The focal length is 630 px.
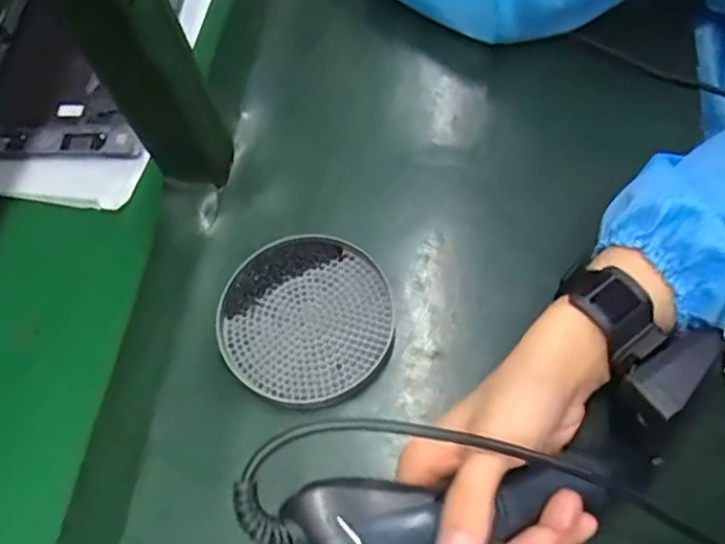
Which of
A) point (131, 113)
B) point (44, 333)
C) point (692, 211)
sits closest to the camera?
point (692, 211)

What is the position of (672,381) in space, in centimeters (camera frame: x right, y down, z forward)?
(16.5, 5.8, 33.4)

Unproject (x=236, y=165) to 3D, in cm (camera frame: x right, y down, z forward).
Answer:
(-9.8, -8.3, 48.9)

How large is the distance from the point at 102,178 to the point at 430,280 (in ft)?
0.87

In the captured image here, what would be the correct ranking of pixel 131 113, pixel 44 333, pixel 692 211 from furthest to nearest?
pixel 44 333 → pixel 131 113 → pixel 692 211

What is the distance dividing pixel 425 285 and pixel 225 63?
0.24 metres

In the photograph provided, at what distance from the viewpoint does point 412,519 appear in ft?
0.94

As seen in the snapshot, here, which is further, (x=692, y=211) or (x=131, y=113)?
(x=131, y=113)

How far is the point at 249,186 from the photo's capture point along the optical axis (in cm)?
48.1

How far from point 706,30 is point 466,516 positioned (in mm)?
497

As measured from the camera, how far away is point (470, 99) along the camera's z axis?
50.4 cm

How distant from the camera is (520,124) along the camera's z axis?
500 mm

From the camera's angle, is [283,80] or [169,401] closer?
[169,401]

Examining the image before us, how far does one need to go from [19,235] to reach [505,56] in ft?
1.32

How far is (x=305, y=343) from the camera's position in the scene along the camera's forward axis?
1.353 feet

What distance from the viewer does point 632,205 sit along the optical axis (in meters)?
0.38

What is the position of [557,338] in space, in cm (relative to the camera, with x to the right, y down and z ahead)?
(10.5, 3.6, 33.9)

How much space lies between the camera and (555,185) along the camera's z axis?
48.0cm

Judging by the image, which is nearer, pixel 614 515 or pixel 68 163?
pixel 614 515

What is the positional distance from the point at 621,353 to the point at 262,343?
21.8 centimetres

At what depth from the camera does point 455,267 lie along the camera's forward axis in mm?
432

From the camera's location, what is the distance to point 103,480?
1.258 feet

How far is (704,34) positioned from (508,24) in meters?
0.20
